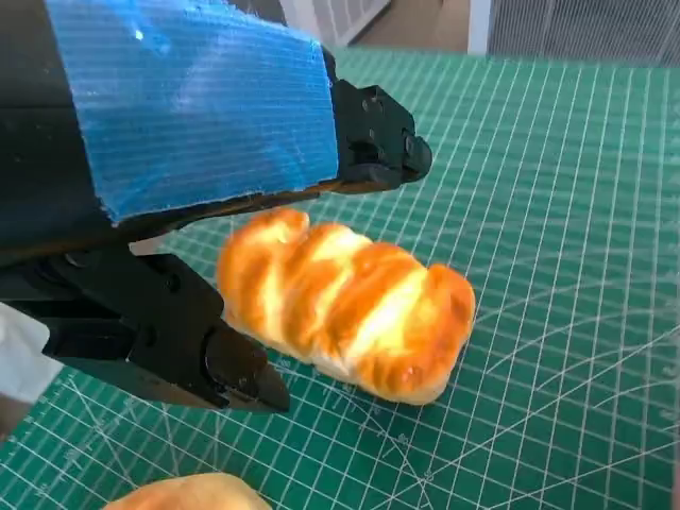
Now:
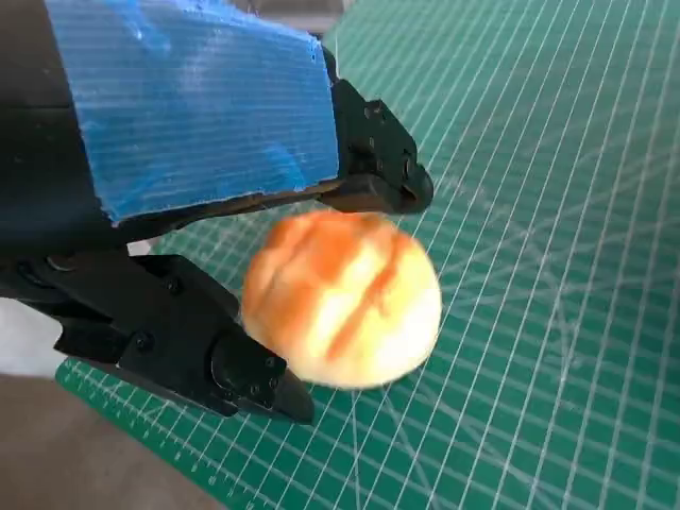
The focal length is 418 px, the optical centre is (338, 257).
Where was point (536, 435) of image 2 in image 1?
out of view
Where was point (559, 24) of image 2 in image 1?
[471, 177]
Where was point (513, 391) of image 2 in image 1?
out of view
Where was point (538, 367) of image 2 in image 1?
out of view
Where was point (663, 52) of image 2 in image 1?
[575, 225]
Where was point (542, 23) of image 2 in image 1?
[453, 174]
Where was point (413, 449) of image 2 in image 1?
out of view
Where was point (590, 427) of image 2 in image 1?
out of view
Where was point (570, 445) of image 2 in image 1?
out of view
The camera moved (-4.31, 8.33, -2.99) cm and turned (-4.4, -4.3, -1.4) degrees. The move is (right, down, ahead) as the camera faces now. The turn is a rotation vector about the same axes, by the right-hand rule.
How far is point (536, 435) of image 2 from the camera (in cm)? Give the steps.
In image 1: out of view, so can't triangulate
Depth ≈ 14.5 cm
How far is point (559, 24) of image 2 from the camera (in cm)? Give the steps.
In image 1: (471, 177)
Lens distortion: small
With the camera's turn undone = (471, 177) rotated by (4.4, 4.3, 1.4) degrees = (512, 144)
Shift in y = 144 − 24 = 120 px
Pixels from centre = 144 − 257 = -113 px
Depth = (focal length × move down − pixels from centre × move ahead) ÷ shift = (418 × 8.33 − (-113) × (-2.99)) ÷ 120 = (3481.94 − 337.87) ÷ 120 = 3144.07 ÷ 120 = 26.2 cm
